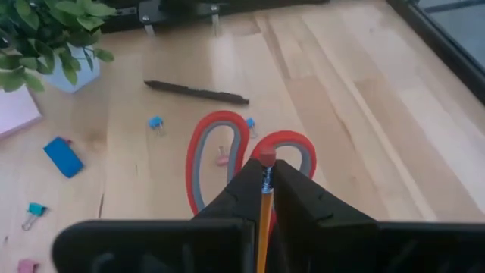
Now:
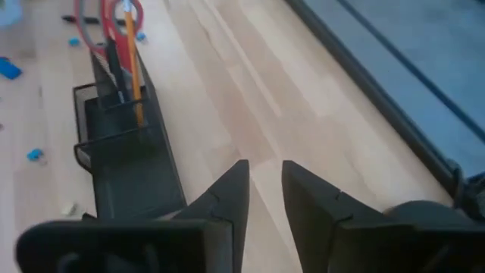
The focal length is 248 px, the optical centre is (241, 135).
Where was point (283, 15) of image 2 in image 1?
[461, 108]
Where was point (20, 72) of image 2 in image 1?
[82, 166]
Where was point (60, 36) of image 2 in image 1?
[139, 111]
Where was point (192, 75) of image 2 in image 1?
hidden
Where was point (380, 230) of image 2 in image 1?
on the gripper
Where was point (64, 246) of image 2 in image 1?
on the gripper
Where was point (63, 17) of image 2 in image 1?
[147, 82]
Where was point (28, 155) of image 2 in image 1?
out of view
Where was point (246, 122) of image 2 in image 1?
out of view
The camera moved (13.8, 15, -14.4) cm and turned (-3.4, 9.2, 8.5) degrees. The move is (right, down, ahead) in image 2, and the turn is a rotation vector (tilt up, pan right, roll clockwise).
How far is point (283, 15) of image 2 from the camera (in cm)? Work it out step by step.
Match in image 1: (461, 108)
Lens distortion: small
With the camera's turn undone = (461, 108) rotated by (3.4, -9.2, -8.5) degrees = (394, 71)
Disparity in x = 394 − 283 = 111 px
Pixels from centre = 394 − 241 = 153 px
Depth = (focal length × move right − pixels from centre × move ahead) / disparity = (248 × 13.8 − 153 × (-14.4)) / 111 = (3422.4 − (-2203.2)) / 111 = 5625.6 / 111 = 50.7 cm
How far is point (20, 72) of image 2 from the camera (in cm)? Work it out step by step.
Match in image 1: (82, 166)
Lens distortion: small
With the camera's turn undone = (82, 166) rotated by (3.4, -9.2, -8.5) degrees = (27, 183)
Disparity in y = 183 − 72 = 111 px
Pixels from centre = 183 − 135 = 48 px
Depth = (focal length × move down − pixels from centre × move ahead) / disparity = (248 × 15 − 48 × (-14.4)) / 111 = (3720 − (-691.2)) / 111 = 4411.2 / 111 = 39.7 cm
